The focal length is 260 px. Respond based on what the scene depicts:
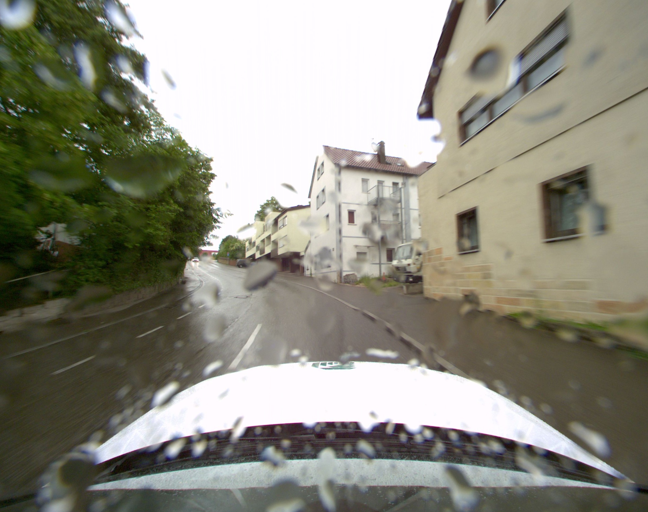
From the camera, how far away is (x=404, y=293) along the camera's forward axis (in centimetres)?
1120

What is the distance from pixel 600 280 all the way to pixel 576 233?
98 centimetres

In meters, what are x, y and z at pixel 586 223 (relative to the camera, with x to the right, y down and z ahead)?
(4.71, -0.58, 4.62)

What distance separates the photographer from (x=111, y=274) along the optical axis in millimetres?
9639

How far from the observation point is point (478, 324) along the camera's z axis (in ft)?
19.8

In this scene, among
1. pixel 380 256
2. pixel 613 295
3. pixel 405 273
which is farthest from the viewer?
pixel 380 256

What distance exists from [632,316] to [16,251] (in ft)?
50.7

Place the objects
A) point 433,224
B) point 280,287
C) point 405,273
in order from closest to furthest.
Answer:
point 433,224 < point 405,273 < point 280,287

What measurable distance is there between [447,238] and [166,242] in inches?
456

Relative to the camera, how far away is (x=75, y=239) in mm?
8331

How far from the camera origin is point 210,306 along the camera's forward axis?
10275 millimetres

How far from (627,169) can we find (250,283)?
20.3 m

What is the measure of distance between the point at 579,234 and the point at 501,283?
6.25ft

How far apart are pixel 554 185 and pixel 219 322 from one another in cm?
851

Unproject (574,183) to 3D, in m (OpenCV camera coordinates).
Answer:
(4.77, -1.36, 4.91)

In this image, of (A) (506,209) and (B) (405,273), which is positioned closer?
(A) (506,209)

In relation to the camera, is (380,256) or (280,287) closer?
(280,287)

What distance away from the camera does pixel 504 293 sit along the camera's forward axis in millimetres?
6240

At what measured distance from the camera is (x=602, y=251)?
4368 mm

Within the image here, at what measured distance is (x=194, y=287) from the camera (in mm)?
17997

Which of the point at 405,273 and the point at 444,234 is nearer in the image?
the point at 444,234

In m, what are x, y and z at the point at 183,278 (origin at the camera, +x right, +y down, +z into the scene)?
(-13.34, 2.15, 25.08)

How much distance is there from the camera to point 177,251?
1444cm
